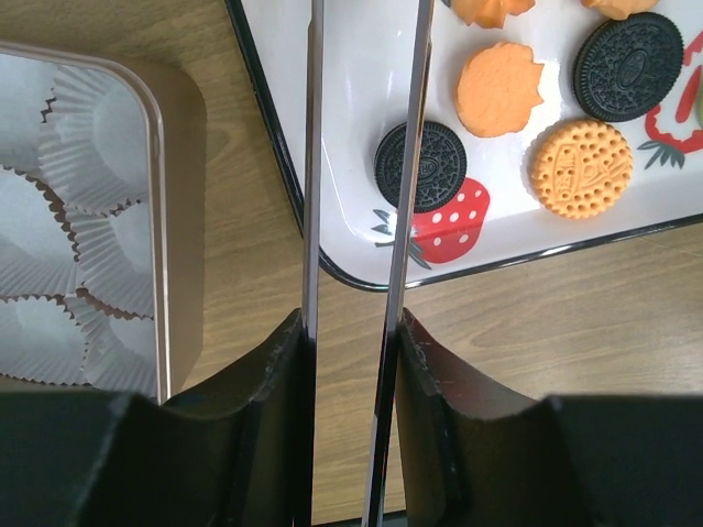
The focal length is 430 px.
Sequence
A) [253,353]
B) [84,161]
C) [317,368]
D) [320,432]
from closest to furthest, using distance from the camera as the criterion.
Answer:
[253,353]
[84,161]
[317,368]
[320,432]

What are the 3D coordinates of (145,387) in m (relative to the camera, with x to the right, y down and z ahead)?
(-0.123, 0.074, 0.256)

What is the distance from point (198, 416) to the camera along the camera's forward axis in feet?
0.205

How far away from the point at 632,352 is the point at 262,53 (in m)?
0.281

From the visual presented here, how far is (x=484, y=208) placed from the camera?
0.764 feet

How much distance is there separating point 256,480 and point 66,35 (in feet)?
0.771

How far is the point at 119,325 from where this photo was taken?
25.9 cm

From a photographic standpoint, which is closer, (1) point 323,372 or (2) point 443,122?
(2) point 443,122

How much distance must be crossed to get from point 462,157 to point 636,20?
92 mm

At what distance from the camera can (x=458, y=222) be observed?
0.236 metres

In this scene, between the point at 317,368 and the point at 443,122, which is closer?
the point at 443,122

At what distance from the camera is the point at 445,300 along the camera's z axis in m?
0.260

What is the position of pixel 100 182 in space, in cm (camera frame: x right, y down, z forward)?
(-13.0, -4.2, 22.2)

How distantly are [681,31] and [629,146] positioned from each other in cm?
5.4

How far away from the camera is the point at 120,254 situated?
24.4cm

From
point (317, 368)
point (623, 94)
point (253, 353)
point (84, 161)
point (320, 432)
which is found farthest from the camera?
point (320, 432)

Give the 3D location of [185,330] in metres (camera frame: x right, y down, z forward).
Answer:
(-0.091, 0.037, 0.236)

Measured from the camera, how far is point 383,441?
0.120 m

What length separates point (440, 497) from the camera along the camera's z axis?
6.3cm

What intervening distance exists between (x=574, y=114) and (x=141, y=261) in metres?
0.246

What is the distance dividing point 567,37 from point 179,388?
265 mm

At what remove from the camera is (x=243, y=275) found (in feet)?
0.841

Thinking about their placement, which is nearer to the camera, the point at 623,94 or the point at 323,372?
the point at 623,94
